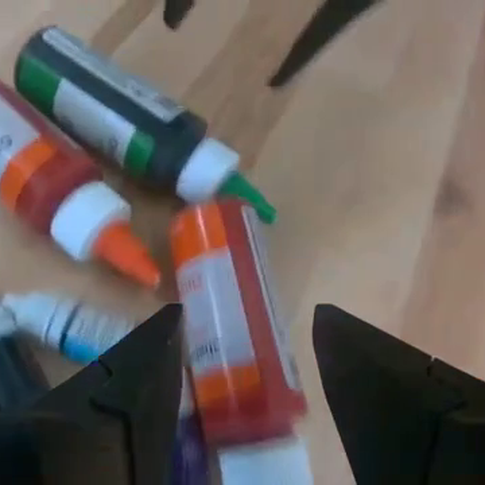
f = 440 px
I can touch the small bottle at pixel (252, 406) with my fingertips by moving 0.2cm right, 3.2cm down and 0.6cm forward.
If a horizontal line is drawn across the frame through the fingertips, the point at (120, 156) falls above it.
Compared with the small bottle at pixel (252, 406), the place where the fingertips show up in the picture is higher.
